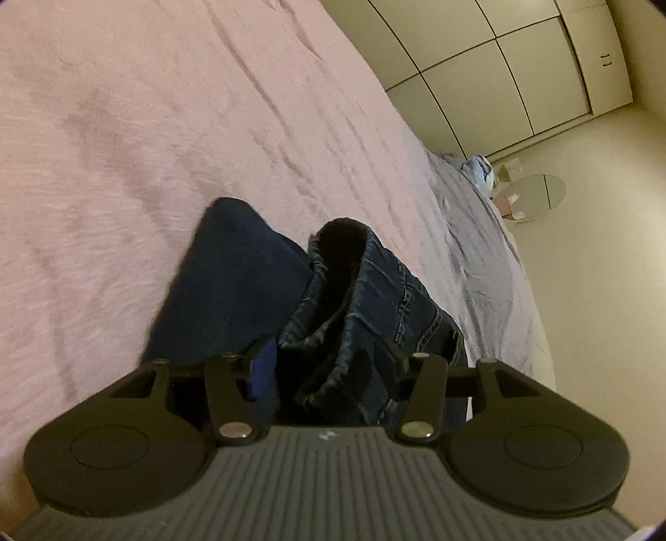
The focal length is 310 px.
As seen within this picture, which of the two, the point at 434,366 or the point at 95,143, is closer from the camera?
the point at 434,366

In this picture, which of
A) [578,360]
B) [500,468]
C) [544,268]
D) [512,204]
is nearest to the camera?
[500,468]

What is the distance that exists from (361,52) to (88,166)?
189.9cm

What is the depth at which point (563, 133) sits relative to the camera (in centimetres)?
169.0

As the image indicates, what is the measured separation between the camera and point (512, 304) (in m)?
0.92

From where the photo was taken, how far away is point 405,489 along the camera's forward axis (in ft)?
0.14

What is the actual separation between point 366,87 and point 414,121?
1.32 meters

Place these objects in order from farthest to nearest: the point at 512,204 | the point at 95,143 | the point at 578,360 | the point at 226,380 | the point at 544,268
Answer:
the point at 512,204, the point at 544,268, the point at 578,360, the point at 95,143, the point at 226,380

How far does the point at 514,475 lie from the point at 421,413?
28mm

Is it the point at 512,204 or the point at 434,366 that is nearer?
the point at 434,366

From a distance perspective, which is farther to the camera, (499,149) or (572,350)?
(499,149)

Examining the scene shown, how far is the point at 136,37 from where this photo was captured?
156mm

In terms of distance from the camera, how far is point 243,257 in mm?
168

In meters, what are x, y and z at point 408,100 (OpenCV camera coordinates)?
(0.504, -1.057, 1.736)

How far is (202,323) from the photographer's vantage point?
0.13 m

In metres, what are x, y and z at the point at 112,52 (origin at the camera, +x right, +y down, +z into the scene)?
(-0.147, -0.145, 0.133)

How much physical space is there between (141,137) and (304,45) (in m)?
0.48

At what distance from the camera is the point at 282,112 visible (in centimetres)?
31.8

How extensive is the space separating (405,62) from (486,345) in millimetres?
1642

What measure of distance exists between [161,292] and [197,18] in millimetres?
304

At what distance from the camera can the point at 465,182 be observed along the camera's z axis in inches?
45.99

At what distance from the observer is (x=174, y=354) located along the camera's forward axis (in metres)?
0.12

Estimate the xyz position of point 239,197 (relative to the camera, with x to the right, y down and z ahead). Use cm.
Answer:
(-6.3, -4.9, 20.9)
